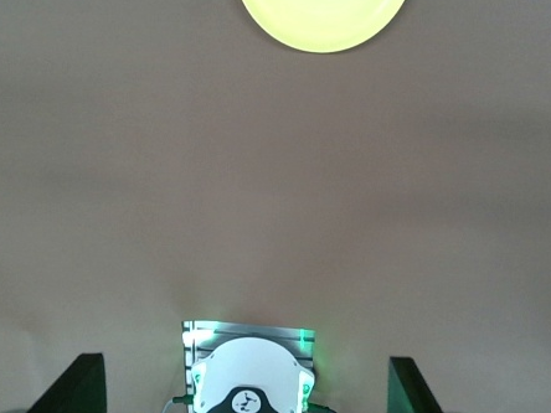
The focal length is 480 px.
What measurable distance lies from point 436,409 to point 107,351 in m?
0.71

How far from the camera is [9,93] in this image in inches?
22.43

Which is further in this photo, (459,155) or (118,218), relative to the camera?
(118,218)

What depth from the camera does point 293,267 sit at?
65.0cm

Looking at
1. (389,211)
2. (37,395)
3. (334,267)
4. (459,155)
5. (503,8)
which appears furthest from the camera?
(37,395)

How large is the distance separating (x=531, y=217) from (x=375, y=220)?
19.4 cm

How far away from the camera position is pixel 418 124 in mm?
551

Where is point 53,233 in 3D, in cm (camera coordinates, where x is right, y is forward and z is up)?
(-29.9, 65.3, -3.7)

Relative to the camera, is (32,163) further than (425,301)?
No

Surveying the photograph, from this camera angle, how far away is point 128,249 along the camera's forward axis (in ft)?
2.15

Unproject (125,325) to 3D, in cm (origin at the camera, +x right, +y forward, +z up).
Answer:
(-22.1, 71.7, -17.6)

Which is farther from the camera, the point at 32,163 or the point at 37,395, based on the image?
the point at 37,395

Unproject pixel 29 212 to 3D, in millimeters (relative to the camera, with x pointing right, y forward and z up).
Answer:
(-327, 641, -8)

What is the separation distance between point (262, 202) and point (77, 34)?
0.29 meters

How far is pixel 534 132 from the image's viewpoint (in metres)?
0.55

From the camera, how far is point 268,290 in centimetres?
67.0

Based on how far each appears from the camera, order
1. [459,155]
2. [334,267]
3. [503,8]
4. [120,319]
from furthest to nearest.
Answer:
[120,319], [334,267], [459,155], [503,8]

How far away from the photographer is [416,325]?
0.68m

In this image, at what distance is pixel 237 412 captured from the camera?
602 mm

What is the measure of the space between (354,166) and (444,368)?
35.4 cm

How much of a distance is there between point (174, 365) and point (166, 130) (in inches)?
14.83

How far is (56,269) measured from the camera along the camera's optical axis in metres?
0.68

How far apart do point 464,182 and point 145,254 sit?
42.5cm
